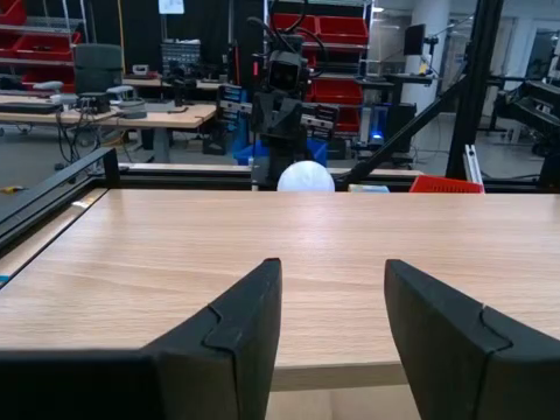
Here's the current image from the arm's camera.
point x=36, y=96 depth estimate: 239 cm
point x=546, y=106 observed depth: 80 cm
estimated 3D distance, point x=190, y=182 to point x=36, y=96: 218 cm
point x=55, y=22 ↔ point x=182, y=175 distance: 462 cm
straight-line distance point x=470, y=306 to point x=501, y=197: 31 cm
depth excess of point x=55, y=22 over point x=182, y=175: 348 cm
